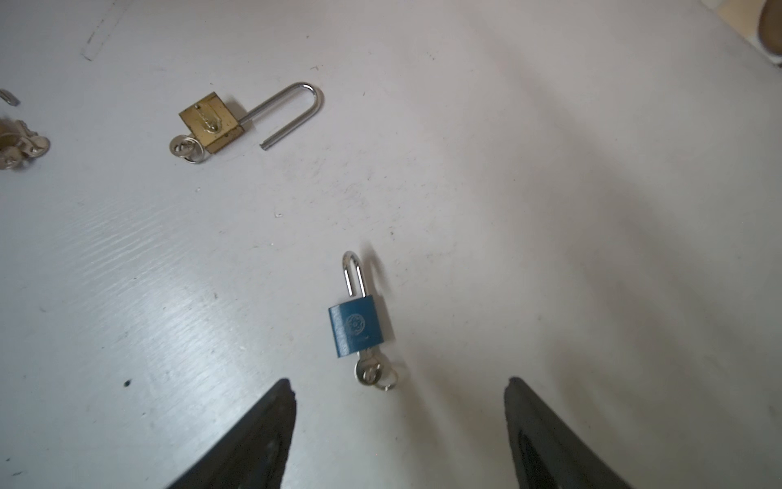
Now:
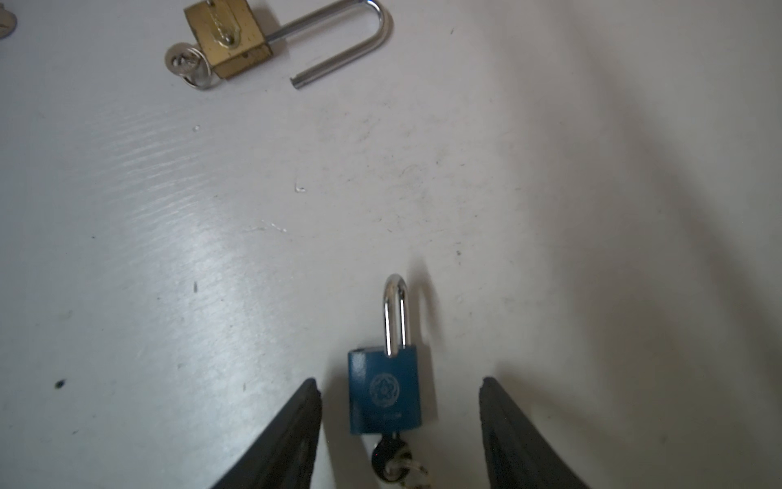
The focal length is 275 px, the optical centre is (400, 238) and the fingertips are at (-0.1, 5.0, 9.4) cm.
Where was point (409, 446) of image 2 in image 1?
[378, 358]
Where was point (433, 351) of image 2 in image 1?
[386, 298]
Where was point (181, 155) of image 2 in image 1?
[190, 210]
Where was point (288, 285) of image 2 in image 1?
[281, 279]
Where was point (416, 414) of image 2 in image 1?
[378, 335]
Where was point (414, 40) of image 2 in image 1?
[340, 103]
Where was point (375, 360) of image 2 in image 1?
[346, 307]
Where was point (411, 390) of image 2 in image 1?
[372, 320]
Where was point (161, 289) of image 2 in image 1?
[191, 302]
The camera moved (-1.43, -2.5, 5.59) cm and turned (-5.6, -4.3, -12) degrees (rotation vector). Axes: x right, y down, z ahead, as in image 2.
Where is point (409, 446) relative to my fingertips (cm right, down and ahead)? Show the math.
Match in image 1: (378, 358)
Lens distortion: small
With the camera's turn undone = (378, 358) rotated by (5.6, 4.3, 12) degrees = (378, 322)
Disparity in y = 322 - 446 = -124 px
Pixels from centre = 322 - 238 = 84 px
Depth = (focal length * move down - pixels from centre * move ahead) / disparity = (275 * (-2.5) - 84 * 5.59) / (-124) = (-687.5 - 469.56) / (-124) = -1157.06 / (-124) = 9.3 cm
Right of the camera: about 0.3 cm
Down from the camera: about 6.7 cm
Offset = (right, down, depth) - fingertips = (0.3, 6.7, 9.3) - (-0.1, 5.0, 9.4) = (0.4, 1.7, -0.1) cm
Between the fingers? maybe
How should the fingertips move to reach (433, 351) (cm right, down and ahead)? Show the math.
Match in image 1: (386, 298)
Lens distortion: small
With the camera's turn undone = (386, 298) rotated by (5.6, 4.3, 12) degrees = (397, 268)
Disparity in y = 268 - 351 = -83 px
Pixels from centre = 268 - 238 = 30 px
Depth = (focal length * move down - pixels from centre * move ahead) / disparity = (275 * (-2.5) - 30 * 5.59) / (-83) = (-687.5 - 167.7) / (-83) = -855.2 / (-83) = 10.3 cm
Right of the camera: about 1.2 cm
Down from the camera: about 4.0 cm
Offset = (right, down, depth) - fingertips = (1.2, 4.0, 10.3) - (-0.1, 5.0, 9.4) = (1.3, -1.0, 0.9) cm
Between the fingers? maybe
